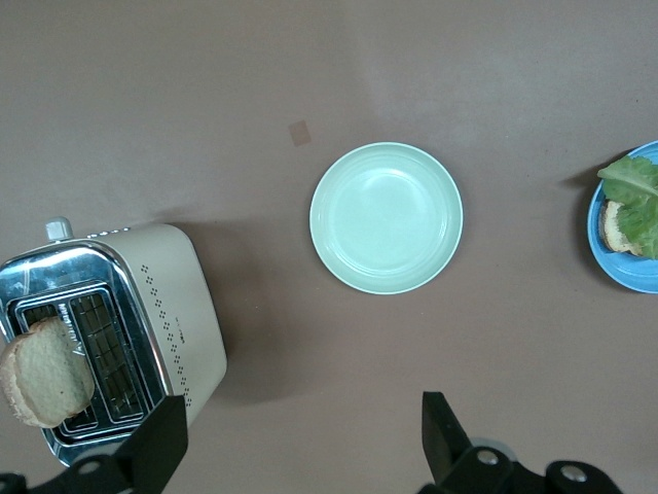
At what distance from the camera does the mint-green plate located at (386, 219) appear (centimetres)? 53.7cm
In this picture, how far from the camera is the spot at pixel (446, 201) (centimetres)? 52.2cm
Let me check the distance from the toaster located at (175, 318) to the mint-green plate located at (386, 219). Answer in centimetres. 29.0cm
